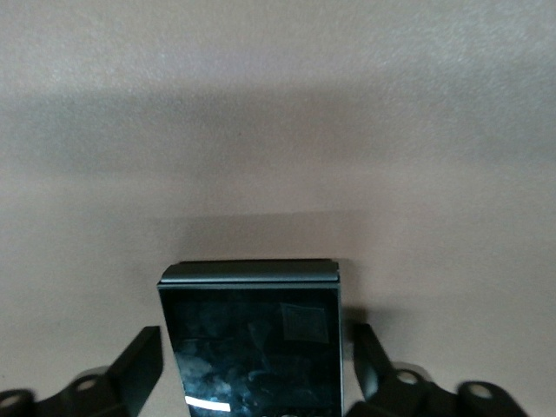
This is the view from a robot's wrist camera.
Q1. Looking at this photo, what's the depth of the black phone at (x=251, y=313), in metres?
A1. approximately 0.129 m

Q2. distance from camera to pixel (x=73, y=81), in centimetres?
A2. approximately 12.4 cm

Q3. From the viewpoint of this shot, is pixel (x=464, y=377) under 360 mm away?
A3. yes

